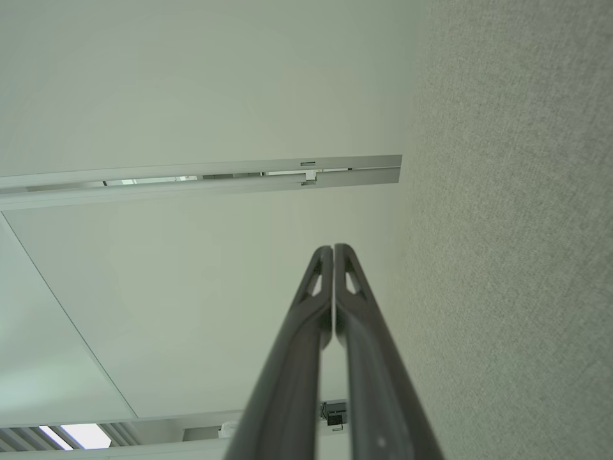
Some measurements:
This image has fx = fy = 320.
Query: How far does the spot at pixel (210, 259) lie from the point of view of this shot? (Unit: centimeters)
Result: about 90 cm
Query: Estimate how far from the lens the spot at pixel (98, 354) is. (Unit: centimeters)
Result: about 110 cm
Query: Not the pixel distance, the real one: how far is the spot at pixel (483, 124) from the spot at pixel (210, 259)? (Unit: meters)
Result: about 0.81 m
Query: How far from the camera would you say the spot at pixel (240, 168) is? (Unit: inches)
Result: about 30 in
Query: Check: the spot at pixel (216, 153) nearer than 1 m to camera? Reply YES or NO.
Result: YES
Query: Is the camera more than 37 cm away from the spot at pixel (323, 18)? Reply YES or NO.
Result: YES
